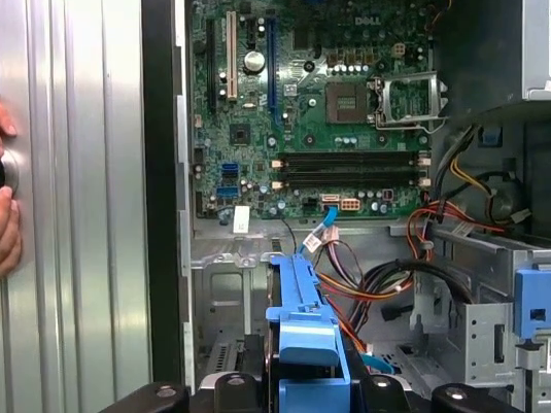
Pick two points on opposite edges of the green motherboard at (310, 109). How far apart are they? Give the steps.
Actual size ≈ 21.8 cm
Endpoints: (310, 2), (310, 216)
Size in the image = 216 − 2 = 214 px
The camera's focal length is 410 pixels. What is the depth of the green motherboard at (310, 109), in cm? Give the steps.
Distance from the camera = focal length × actual size ÷ size in the image = 410 × 21.8 ÷ 214 = 41.8 cm
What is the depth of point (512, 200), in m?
0.431
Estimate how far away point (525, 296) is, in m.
0.273
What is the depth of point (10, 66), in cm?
42.5
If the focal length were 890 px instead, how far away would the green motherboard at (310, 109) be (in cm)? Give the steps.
Distance from the camera = focal length × actual size ÷ size in the image = 890 × 21.8 ÷ 214 = 90.7 cm
